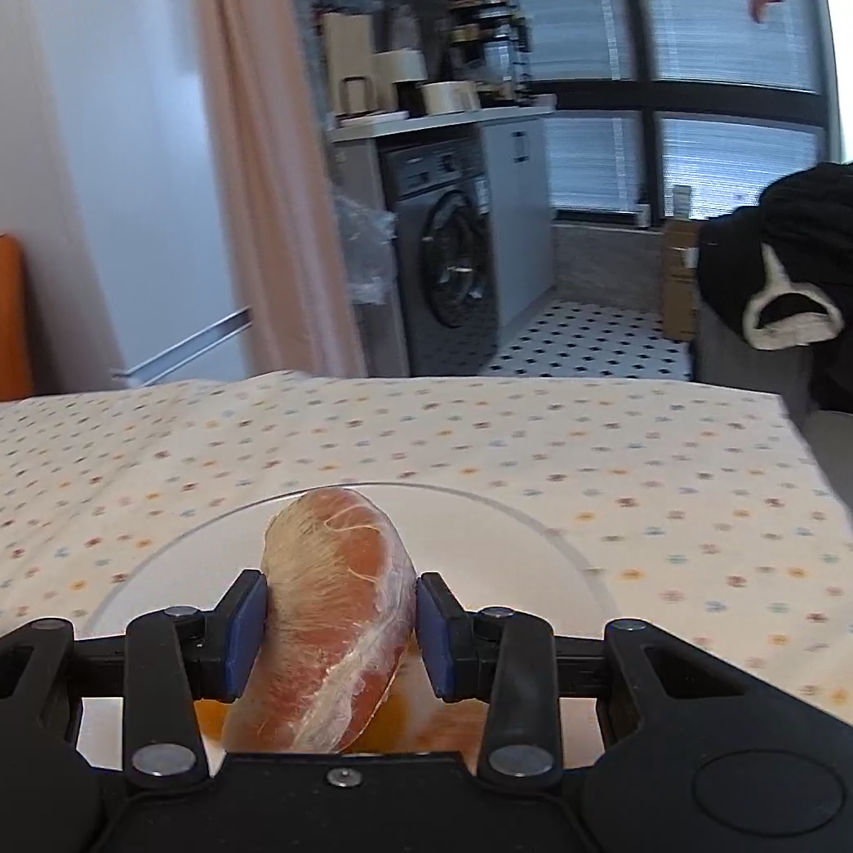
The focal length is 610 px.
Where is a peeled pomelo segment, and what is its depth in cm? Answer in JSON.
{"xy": [342, 583], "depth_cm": 12.9}
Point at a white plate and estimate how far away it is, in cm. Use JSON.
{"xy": [491, 553], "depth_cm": 25.0}
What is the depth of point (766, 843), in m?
0.036
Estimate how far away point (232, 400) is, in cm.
47.6
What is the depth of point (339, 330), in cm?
135.1
